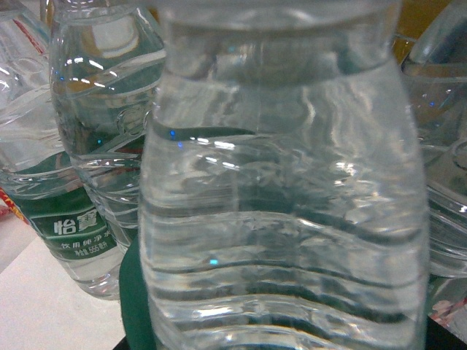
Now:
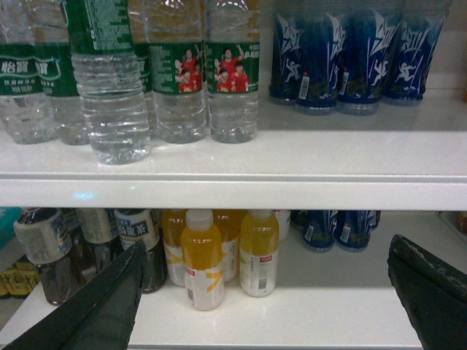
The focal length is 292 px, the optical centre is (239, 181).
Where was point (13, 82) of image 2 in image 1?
[75, 244]
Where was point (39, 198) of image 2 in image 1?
out of view
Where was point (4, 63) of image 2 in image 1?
[57, 223]
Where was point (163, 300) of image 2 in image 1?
out of view
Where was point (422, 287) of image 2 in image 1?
on the gripper
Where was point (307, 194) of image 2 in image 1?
out of view
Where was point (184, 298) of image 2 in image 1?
out of view
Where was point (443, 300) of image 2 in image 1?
on the gripper
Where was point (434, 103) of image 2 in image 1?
out of view
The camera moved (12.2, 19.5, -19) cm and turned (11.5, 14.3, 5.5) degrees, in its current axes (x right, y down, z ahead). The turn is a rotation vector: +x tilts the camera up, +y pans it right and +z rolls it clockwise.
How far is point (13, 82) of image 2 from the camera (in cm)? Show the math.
Same point in image 1: (75, 244)
Lens distortion: small
Without the rotation = (75, 244) rotated by (-11.5, -14.3, -5.5) degrees = (-47, 356)
Disparity in y = 356 - 82 = 274 px
Pixels from centre = 356 - 181 = 175 px
Depth = (focal length · move down - pixels from centre · move ahead) / disparity = (292 · 19.5 - 175 · (-19)) / 274 = (5694 - (-3325)) / 274 = 9019 / 274 = 32.9 cm
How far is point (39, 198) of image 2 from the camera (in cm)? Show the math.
Same point in image 1: out of view, so can't triangulate
Depth ≈ 29.4 cm
